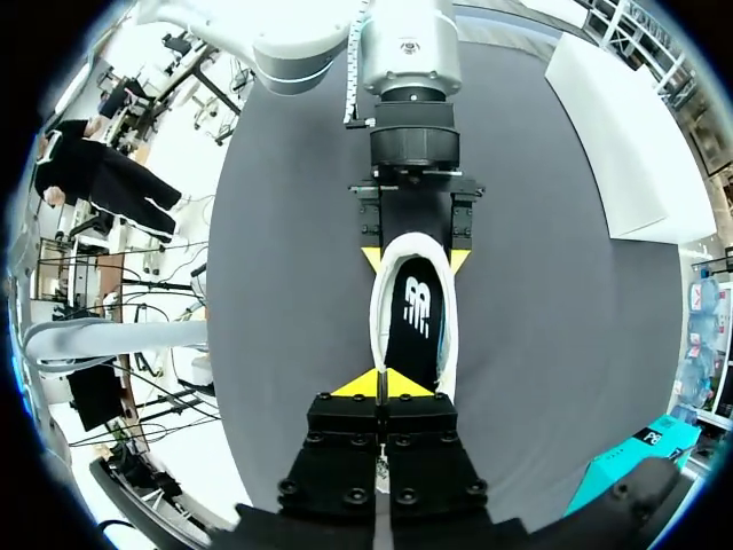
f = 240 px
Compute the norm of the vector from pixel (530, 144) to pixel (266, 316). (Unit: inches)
approx 19 in

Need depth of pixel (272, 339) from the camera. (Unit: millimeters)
Pixel (272, 339) sits about 310 mm away.

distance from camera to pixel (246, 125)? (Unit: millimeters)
Looks like 362 mm.

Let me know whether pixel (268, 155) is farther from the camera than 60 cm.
no

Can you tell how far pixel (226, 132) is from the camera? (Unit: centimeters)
It's about 129 cm away.

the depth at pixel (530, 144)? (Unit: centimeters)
Around 28 cm.

